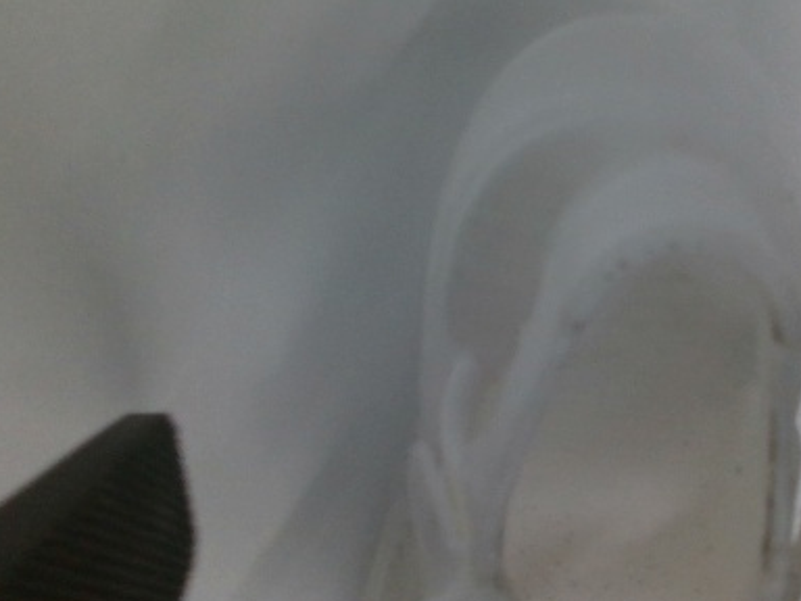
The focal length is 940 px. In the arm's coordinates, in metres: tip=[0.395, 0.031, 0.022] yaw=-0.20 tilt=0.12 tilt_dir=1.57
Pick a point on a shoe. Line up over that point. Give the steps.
Shoe: at (626, 387)
Going straight down, the gripper lands at: (528, 415)
Error right in the image ~ 0.014 m
Error up in the image ~ 0.004 m
Image right, in the arm's axes = (cos(yaw), sin(yaw)) = (cos(-0.20), sin(-0.20)) = (0.980, -0.199)
Image up, in the arm's axes = (-sin(yaw), cos(yaw)) = (0.199, 0.980)
Move = error right * image right + error up * image up = 0.014 * (0.980, -0.199) + 0.004 * (0.199, 0.980) = (0.015, 0.001) m
New position = tip + move = (0.395, 0.031) + (0.015, 0.001) = (0.410, 0.032) m
Length of the move = sqrt(0.015**2 + 0.001**2) = 0.015 m
Lined up already (within 0.02 m)? 0.015 < 0.02, so yes
